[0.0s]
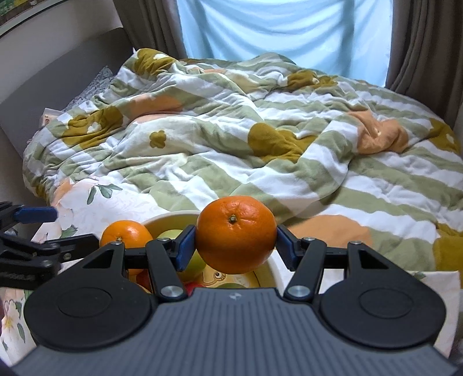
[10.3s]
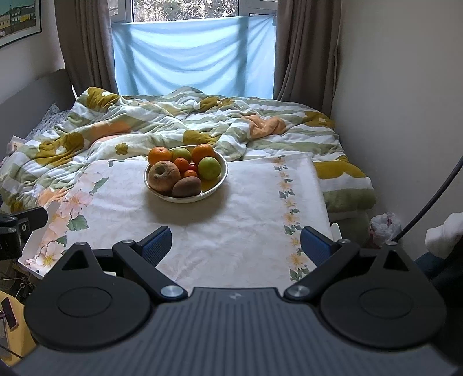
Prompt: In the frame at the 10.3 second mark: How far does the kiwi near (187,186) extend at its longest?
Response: 2.2in

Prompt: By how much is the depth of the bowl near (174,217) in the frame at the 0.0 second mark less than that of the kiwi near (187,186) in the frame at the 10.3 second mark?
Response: 7.7in

